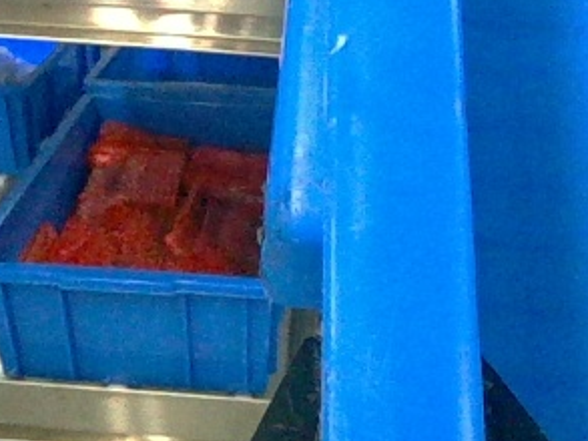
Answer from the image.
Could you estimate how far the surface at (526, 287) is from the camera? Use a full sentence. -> The surface at (526, 287) has a depth from the camera of 23.8 cm.
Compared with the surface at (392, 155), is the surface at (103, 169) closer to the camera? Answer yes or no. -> no
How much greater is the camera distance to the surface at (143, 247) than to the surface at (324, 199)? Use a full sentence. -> The surface at (143, 247) is more remote from the camera than the surface at (324, 199) by 92.9 cm.
